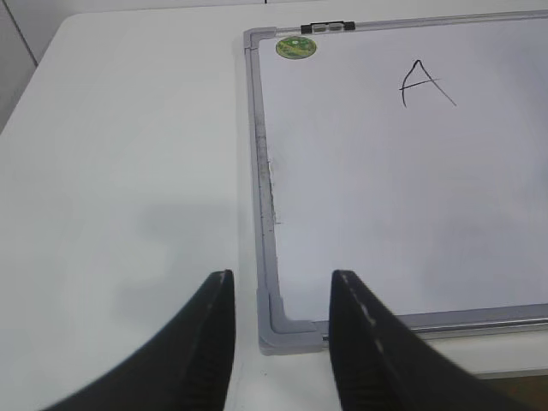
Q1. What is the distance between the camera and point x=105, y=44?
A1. It's 61.4 cm away.

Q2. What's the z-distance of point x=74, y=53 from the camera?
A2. Its depth is about 60.2 cm.

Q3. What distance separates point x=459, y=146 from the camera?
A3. 43.7 cm.

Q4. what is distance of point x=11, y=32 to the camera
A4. Approximately 67.5 cm.

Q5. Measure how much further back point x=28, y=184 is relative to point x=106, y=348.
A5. Roughly 11.7 cm.

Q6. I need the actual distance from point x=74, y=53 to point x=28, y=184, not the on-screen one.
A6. Roughly 25.1 cm.

